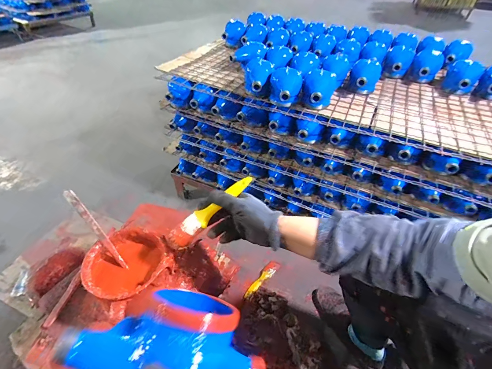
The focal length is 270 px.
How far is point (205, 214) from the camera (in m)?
0.463
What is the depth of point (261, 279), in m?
0.896
